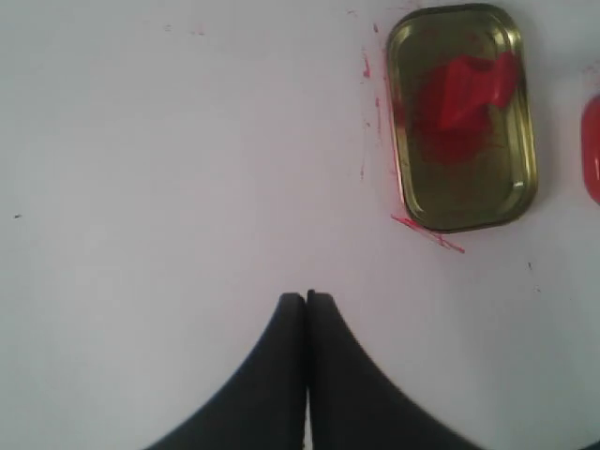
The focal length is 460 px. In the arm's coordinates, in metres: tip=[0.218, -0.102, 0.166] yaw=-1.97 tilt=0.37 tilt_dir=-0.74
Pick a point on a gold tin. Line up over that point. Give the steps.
Gold tin: pixel (484, 191)
Going straight down, the gripper lands at: (266, 254)
Error right in the picture ≈ 0.135 m
Error up in the picture ≈ 0.038 m
Picture right, in the arm's axes = (cos(yaw), sin(yaw)) = (cos(-1.97), sin(-1.97)) = (-0.389, -0.921)
Picture up, in the arm's axes = (-sin(yaw), cos(yaw)) = (0.921, -0.389)
Move = error right × picture right + error up × picture up = 0.135 × (-0.389, -0.921) + 0.038 × (0.921, -0.389) = (-0.018, -0.139) m
New position = tip + move = (0.218, -0.102) + (-0.018, -0.139) = (0.200, -0.241) m
Distance to move = √((-0.018)² + (-0.139)²) = 0.140 m
Lined up before the move (within 0.02 m)? 0.140 ≥ 0.02, so no
